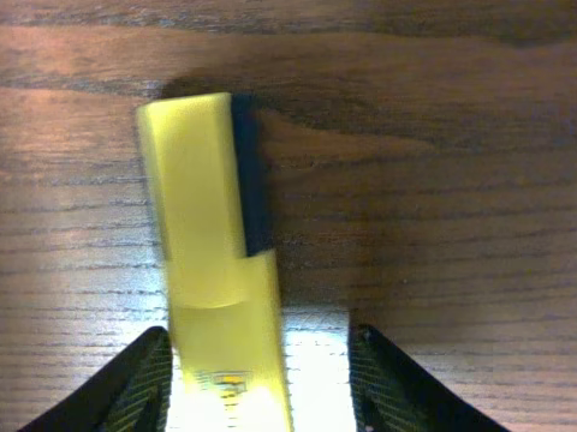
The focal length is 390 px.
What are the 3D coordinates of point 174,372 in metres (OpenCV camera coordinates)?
(-0.030, 0.041, 0.100)

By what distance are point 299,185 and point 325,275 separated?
0.02m

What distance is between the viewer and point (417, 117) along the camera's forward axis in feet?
0.28

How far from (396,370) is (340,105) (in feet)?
0.18

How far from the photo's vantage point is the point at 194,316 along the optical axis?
0.08 meters

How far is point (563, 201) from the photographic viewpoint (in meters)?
0.09

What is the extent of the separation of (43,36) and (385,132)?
0.08 m

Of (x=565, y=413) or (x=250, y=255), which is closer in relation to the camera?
(x=250, y=255)

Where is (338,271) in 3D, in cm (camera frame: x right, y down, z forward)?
(1.2, 1.4, 9.6)

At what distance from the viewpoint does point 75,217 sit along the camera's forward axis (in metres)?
0.10

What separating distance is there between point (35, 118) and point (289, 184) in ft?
0.21

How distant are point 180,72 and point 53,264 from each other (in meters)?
0.06

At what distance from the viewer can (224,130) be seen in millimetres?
76

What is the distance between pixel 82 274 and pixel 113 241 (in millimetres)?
13

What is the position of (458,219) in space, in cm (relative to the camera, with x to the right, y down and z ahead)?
(3.8, 0.1, 9.1)

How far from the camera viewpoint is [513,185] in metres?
0.09

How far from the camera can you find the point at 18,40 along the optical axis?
0.09 meters

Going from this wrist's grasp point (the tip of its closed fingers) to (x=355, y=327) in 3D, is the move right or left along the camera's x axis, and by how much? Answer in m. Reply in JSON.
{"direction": "right", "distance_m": 0.024}

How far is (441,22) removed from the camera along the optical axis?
0.08 metres

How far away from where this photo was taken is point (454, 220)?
0.09 m

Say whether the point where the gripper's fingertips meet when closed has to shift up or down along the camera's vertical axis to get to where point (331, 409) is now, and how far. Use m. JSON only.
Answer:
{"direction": "down", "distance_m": 0.017}

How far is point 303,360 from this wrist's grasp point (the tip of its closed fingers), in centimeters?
1.4

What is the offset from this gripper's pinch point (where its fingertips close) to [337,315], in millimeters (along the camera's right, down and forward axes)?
(20, -10, 4)
